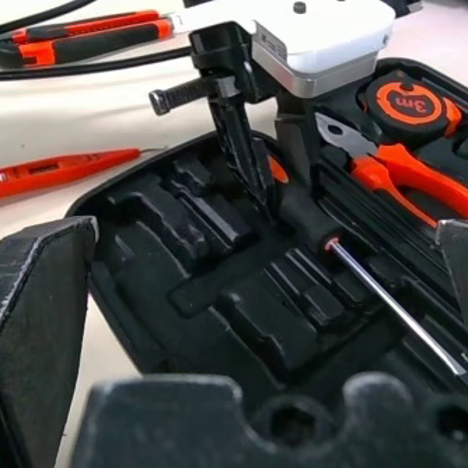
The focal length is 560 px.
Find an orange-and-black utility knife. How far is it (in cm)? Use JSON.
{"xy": [77, 34], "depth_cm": 41.6}
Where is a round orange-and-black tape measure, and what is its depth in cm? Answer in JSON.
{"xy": [407, 104], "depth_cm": 36.2}
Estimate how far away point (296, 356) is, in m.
0.249
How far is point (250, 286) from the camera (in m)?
0.272
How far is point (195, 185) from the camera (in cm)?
30.9
